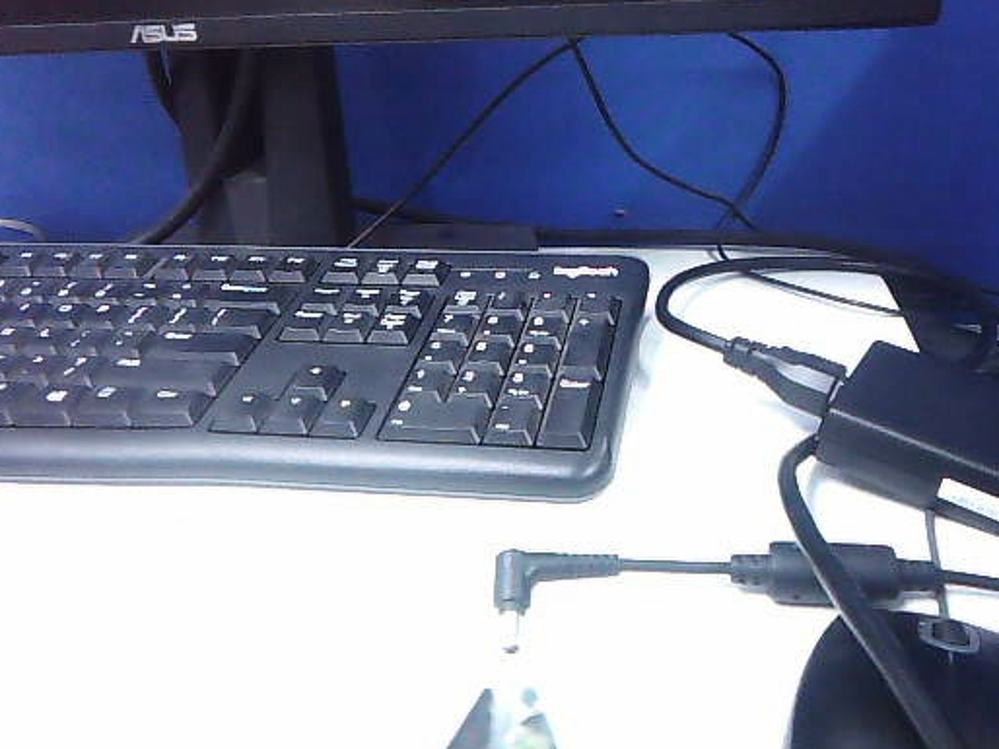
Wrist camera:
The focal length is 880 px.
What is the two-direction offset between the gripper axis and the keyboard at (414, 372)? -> 2.5 inches to the left, 4.1 inches down
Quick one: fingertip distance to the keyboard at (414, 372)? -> 10.0 inches
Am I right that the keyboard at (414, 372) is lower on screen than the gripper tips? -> no
